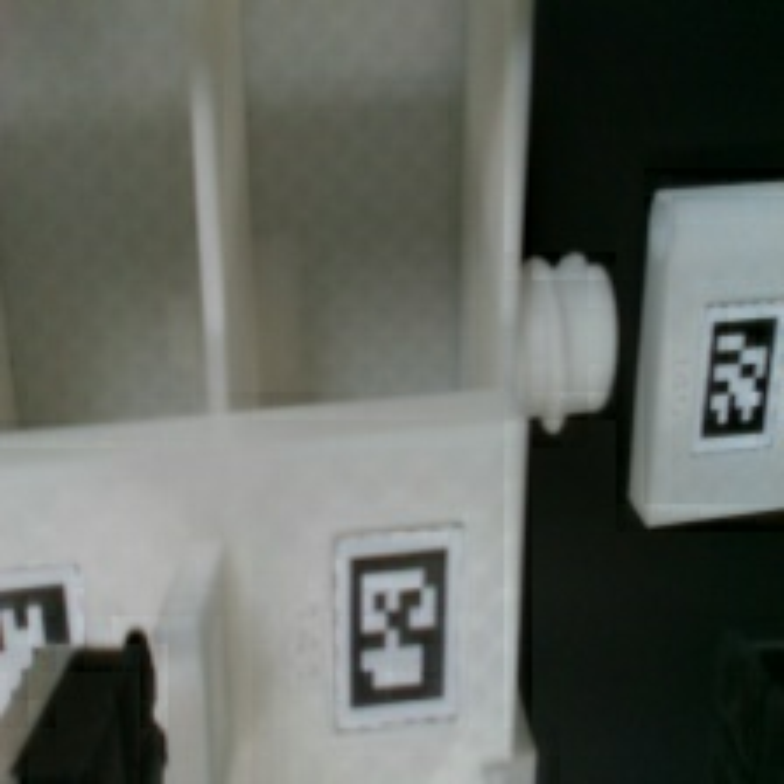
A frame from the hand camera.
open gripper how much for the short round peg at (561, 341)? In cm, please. Best guess: 2.3 cm.
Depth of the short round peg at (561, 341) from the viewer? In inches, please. Depth: 5.1 in.
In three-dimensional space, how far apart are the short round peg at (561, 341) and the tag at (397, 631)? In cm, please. Estimated: 5.4 cm.
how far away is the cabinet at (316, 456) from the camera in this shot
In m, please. Maybe 0.119 m.
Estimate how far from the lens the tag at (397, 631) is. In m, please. Its depth is about 0.127 m.
